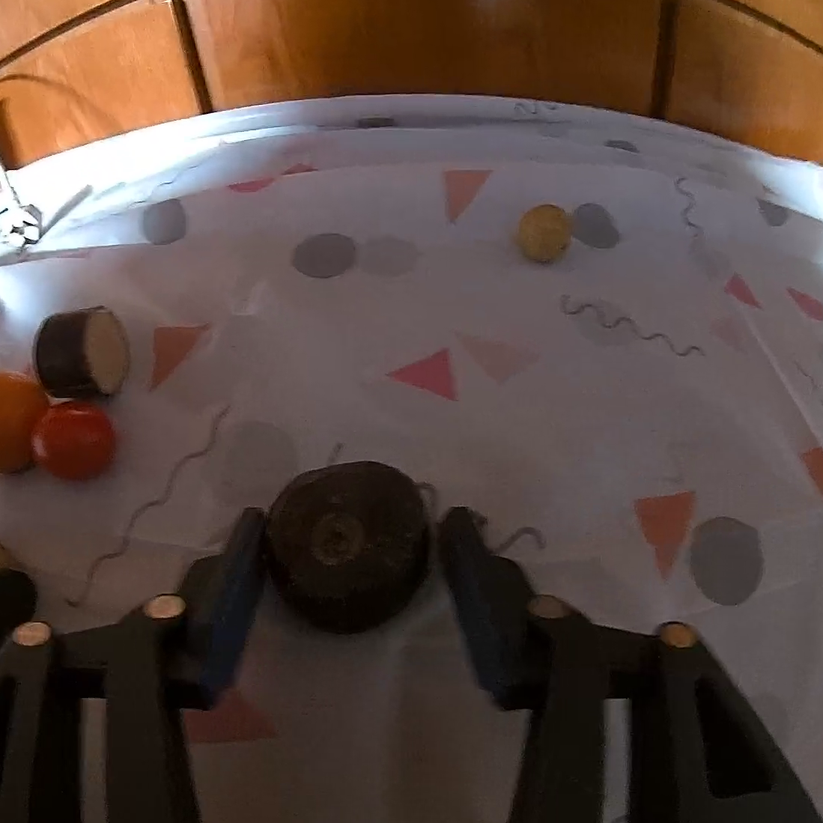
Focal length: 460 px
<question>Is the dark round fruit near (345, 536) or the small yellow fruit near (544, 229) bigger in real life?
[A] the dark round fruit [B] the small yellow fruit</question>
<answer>A</answer>
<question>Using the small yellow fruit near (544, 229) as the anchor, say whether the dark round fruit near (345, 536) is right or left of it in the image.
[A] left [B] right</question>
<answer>A</answer>
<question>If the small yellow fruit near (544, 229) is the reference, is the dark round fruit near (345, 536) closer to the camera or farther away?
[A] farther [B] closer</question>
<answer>B</answer>
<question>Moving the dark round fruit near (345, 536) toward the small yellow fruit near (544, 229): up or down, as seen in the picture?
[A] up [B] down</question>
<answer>A</answer>
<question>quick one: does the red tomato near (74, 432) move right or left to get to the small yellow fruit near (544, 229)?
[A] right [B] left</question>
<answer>A</answer>
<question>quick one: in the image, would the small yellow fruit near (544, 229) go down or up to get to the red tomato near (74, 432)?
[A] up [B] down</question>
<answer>B</answer>
